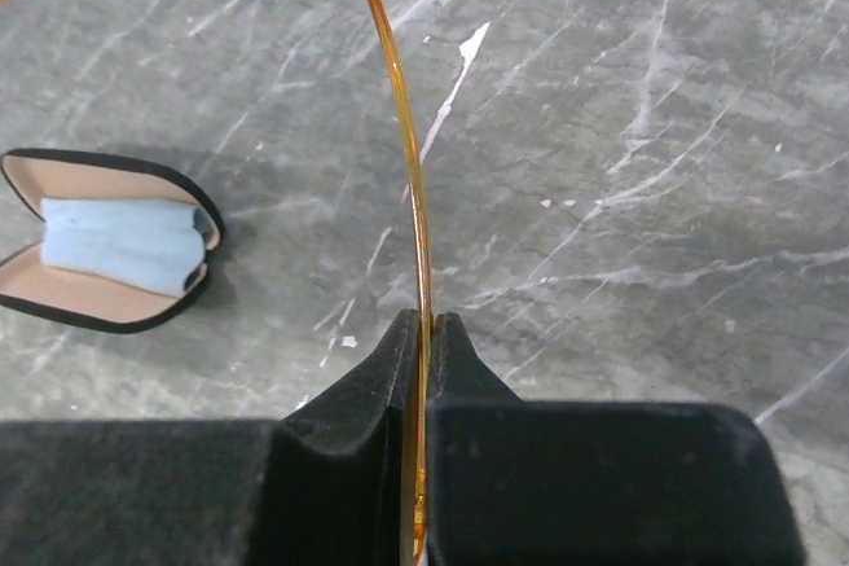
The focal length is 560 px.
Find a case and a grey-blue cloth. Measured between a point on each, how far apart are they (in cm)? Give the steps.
Case: pixel (87, 301), depth ≈ 30.9 cm
Grey-blue cloth: pixel (130, 241), depth ≈ 33.3 cm
Gap in the image plane ≈ 3.5 cm
Depth gap = 33.3 − 30.9 = 2.4 cm
Straight-line distance = √(gap in the image plane² + depth gap²) = √(3.5² + 2.4²) = 4.2 cm
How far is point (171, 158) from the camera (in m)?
0.352
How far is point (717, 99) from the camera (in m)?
0.239
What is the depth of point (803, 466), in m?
0.212
